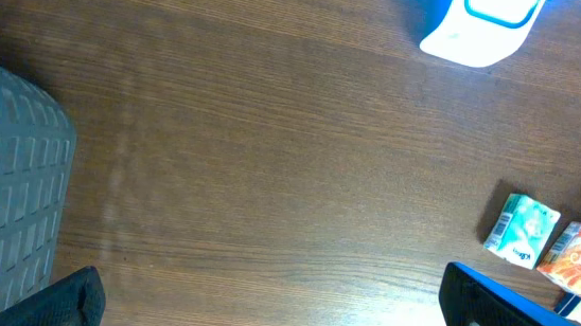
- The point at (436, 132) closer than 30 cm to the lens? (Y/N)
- N.
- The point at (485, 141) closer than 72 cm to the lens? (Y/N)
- Y.
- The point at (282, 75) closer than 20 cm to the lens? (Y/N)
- N.
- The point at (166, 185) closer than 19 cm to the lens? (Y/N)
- N.
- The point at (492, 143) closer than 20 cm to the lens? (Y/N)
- N.
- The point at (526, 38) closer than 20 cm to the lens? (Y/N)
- N.
